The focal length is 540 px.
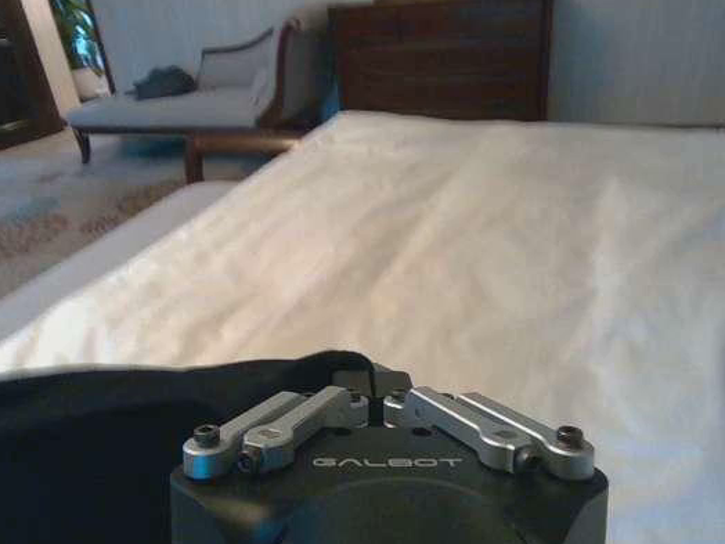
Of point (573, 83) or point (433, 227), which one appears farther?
point (573, 83)

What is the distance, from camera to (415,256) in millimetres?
847

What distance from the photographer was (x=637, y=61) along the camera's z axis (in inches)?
113.93

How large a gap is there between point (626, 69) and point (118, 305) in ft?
9.886

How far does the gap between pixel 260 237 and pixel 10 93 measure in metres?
4.277

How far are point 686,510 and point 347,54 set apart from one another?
2867mm

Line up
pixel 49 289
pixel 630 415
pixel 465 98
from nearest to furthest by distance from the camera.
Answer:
1. pixel 630 415
2. pixel 49 289
3. pixel 465 98

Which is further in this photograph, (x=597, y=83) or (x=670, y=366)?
(x=597, y=83)

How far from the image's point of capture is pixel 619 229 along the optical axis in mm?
852

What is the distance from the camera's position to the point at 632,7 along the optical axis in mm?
2783

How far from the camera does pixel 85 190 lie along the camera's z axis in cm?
317.1

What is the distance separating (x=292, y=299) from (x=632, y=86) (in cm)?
290.1

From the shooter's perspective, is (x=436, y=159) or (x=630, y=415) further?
(x=436, y=159)

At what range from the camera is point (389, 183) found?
110.7 centimetres

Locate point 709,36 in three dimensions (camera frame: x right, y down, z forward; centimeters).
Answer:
(174.7, -118.8, 273.7)

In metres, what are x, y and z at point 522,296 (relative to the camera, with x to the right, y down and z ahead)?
(0.211, 0.032, 0.725)

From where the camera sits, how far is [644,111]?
9.839 feet

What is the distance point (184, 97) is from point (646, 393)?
3423 mm

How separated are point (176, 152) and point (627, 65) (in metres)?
2.822

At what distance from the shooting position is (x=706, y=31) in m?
2.731

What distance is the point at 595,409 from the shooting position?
0.548 meters

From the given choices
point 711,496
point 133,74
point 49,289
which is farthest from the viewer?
point 133,74

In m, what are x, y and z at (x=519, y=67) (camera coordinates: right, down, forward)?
(0.776, -1.015, 2.672)
